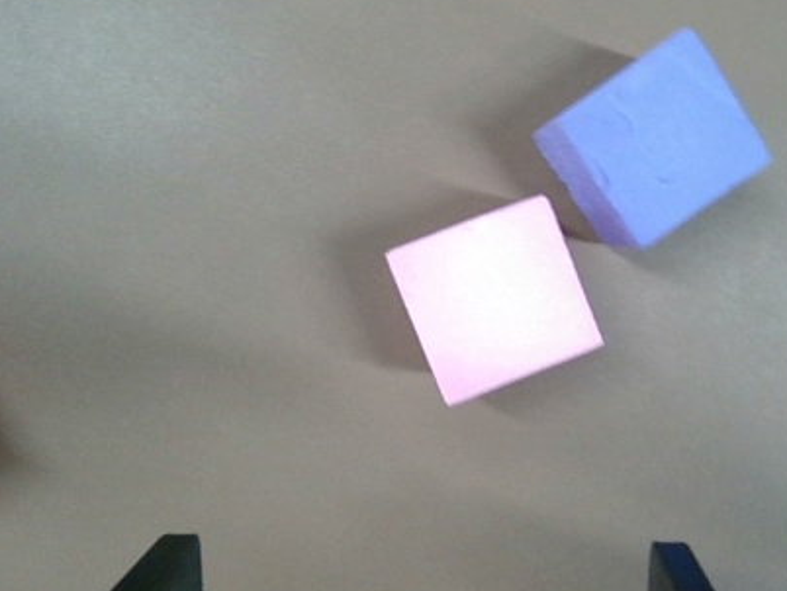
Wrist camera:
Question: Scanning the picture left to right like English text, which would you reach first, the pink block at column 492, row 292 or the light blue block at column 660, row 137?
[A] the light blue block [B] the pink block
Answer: [B] the pink block

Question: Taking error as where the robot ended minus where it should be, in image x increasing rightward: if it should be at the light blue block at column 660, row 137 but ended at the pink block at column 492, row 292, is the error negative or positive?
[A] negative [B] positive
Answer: [A] negative

